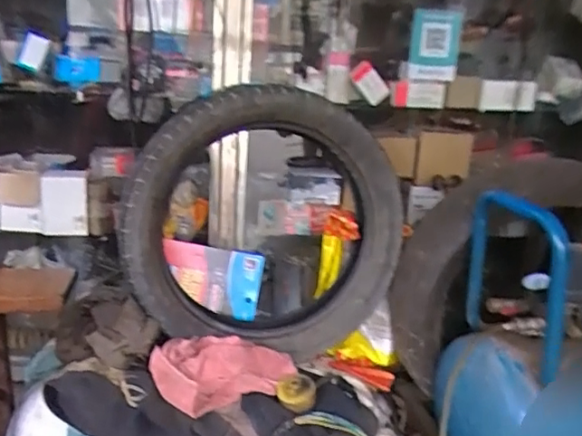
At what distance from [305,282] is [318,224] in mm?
135

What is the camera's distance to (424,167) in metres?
1.34

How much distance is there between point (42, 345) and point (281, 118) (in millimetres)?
719

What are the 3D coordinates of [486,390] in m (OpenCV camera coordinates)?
(0.328, 0.290, 0.960)

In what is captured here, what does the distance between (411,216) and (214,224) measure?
17.98 inches

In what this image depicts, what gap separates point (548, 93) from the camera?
125.5 centimetres

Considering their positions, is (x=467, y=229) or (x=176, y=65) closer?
(x=467, y=229)

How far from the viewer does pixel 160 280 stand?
3.465 ft

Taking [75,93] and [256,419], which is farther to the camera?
[75,93]

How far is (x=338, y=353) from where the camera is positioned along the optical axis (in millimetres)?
1195

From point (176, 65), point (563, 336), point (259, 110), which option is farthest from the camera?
point (176, 65)

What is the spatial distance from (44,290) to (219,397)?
34.9cm

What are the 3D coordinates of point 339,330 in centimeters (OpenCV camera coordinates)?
(9.9, 22.9, 114.4)

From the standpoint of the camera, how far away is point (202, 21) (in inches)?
62.82

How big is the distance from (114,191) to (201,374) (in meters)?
0.50

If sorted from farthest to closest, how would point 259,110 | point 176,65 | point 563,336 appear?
1. point 176,65
2. point 259,110
3. point 563,336

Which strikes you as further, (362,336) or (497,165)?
(362,336)

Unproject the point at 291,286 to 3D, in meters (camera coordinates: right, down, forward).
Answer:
(0.000, 0.156, 1.279)

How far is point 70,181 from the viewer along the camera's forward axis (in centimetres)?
116.9

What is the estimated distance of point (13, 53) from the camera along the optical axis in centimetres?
119.0

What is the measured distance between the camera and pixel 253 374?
1.01m

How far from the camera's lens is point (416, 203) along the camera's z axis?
1.27m

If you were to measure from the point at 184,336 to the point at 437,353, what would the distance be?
0.48m
